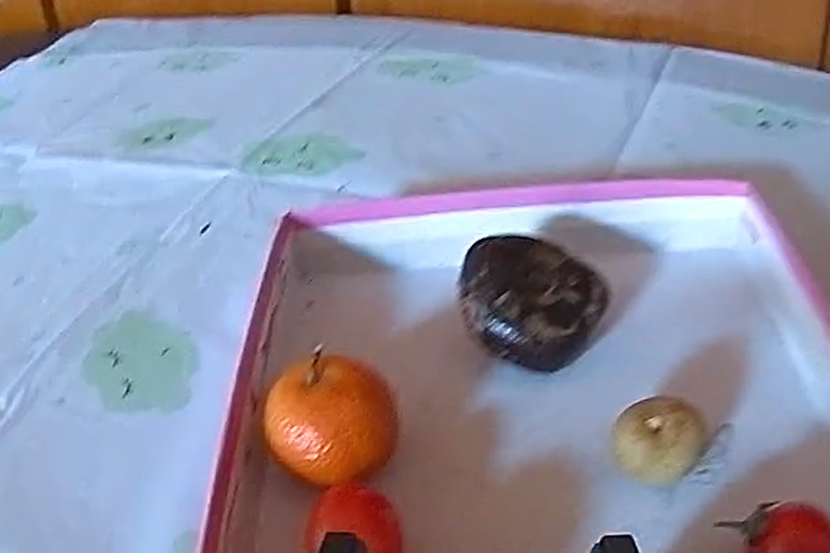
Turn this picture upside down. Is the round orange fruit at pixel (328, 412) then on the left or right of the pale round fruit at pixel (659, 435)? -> right
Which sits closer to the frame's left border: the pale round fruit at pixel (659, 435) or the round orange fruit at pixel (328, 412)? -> the round orange fruit
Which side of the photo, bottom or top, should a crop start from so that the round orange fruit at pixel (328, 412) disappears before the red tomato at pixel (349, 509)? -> top
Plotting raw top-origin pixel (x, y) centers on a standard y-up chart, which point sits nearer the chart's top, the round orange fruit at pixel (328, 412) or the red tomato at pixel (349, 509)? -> the red tomato
